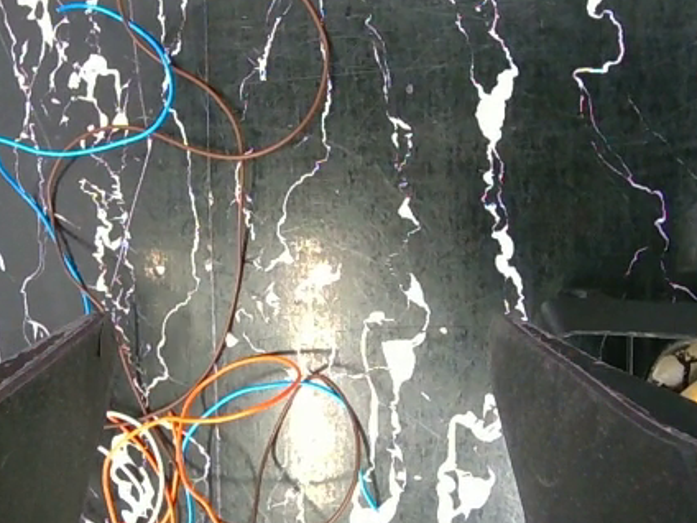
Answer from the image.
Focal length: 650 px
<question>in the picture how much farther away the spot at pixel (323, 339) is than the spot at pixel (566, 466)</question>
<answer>Depth difference is 17.7 cm.</answer>
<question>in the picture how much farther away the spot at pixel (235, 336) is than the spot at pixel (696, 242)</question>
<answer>Depth difference is 6.1 cm.</answer>
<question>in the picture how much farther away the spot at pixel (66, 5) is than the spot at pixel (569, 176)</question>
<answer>Depth difference is 5.7 cm.</answer>
